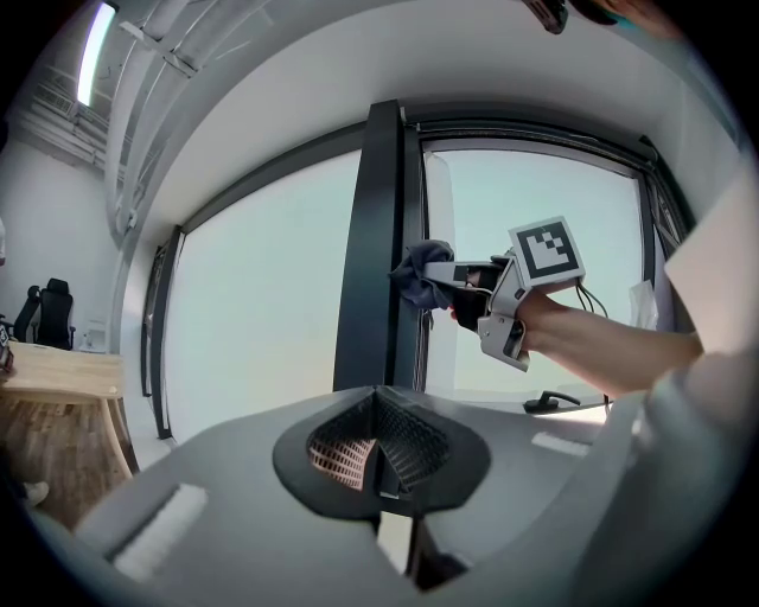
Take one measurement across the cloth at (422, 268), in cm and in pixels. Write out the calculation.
Real span: about 9.7 cm
Endpoints: (422, 241), (422, 308)
Apparent span = 308 - 241 = 67 px
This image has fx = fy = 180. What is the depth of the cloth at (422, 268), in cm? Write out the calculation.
Depth = focal length * real span / apparent span = 180 * 9.7 / 67 = 26.1 cm
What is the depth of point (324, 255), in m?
0.497
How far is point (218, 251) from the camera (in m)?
0.718
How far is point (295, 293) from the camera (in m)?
0.523
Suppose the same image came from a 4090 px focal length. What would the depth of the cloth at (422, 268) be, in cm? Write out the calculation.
Depth = focal length * real span / apparent span = 4090 * 9.7 / 67 = 592.1 cm
